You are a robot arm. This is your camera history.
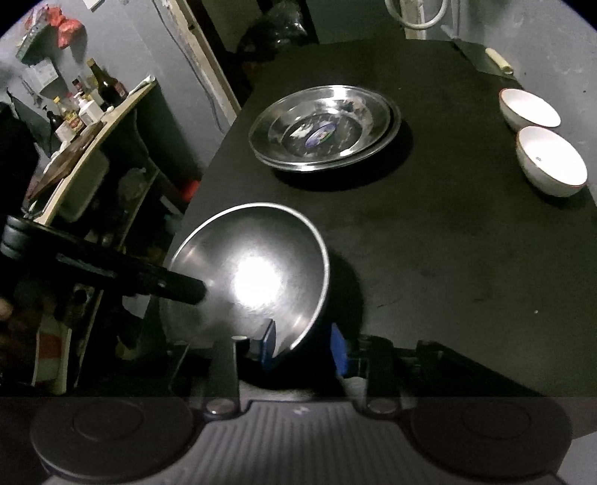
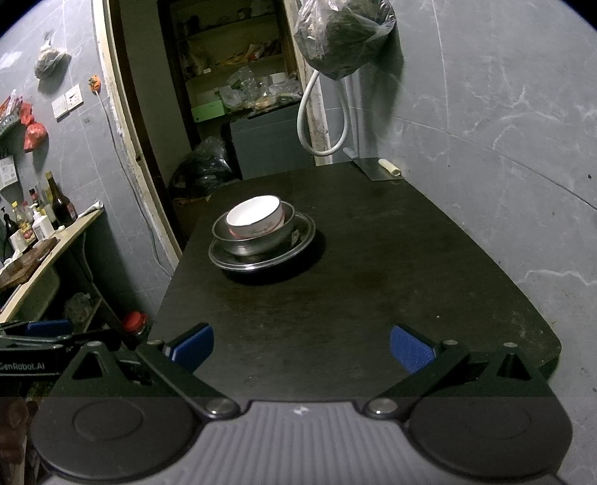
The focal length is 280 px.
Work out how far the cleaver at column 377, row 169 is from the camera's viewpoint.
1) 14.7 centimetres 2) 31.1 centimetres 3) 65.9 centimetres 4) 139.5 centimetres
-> 3
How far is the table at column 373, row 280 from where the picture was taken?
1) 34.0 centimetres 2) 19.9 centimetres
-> 1
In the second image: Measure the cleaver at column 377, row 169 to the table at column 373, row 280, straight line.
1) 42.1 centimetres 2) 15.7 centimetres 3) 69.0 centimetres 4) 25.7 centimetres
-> 1
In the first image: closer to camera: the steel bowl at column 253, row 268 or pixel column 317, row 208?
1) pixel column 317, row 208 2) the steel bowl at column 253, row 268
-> 2
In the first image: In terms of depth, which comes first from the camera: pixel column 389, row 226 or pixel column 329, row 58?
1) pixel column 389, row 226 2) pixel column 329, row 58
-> 1
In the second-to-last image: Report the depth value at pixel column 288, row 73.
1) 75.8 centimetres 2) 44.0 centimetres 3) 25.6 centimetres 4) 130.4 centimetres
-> 2
